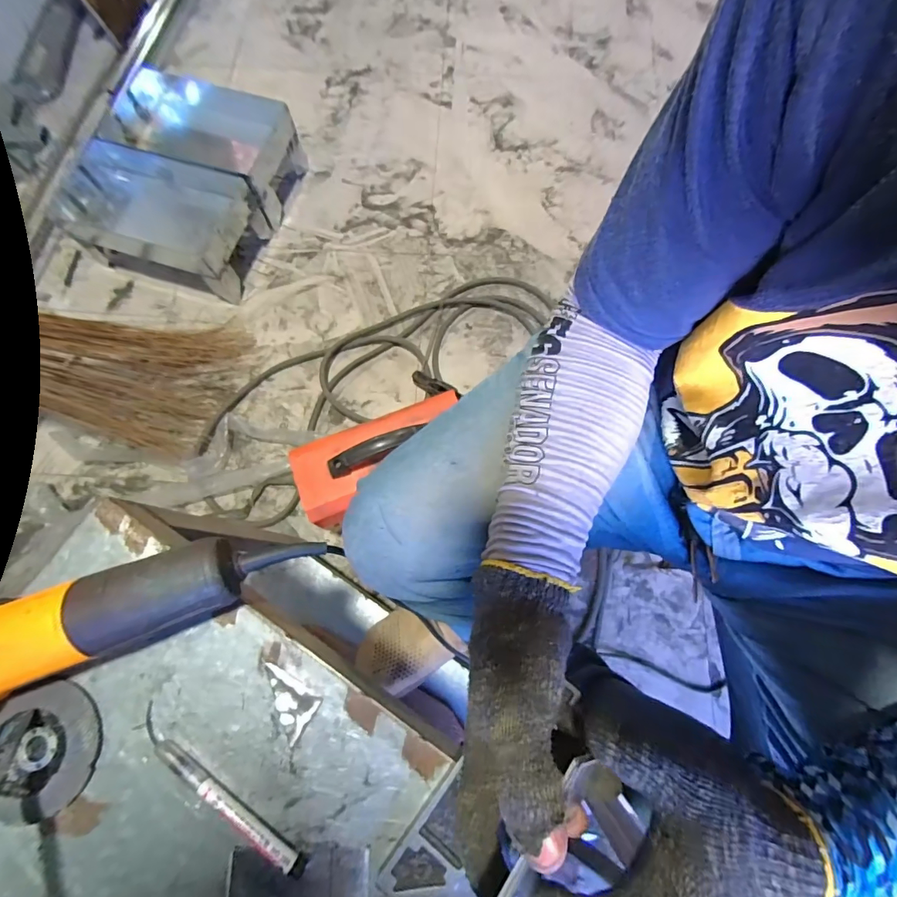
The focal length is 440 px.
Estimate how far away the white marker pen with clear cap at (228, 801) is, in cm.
31.7
